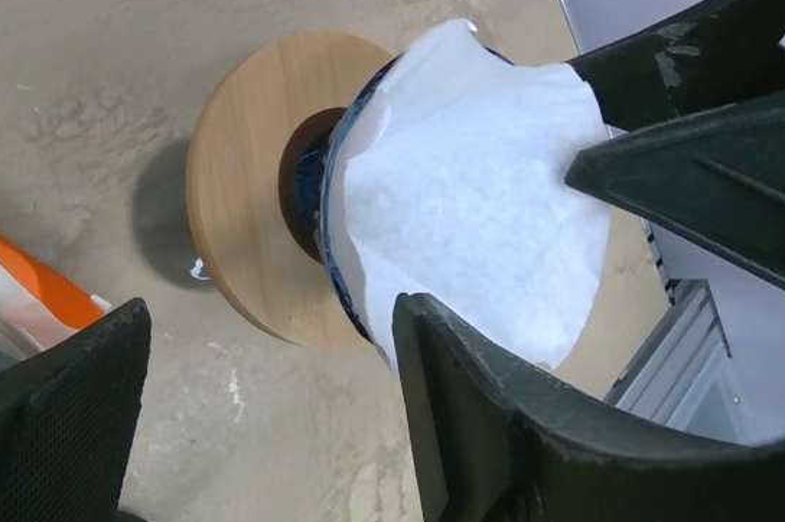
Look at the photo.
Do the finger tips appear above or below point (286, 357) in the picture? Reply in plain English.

The finger tips appear above point (286, 357) in the picture.

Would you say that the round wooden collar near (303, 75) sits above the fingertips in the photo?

Yes.

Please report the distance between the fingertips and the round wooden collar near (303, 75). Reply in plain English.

4.1 inches from the fingertips.

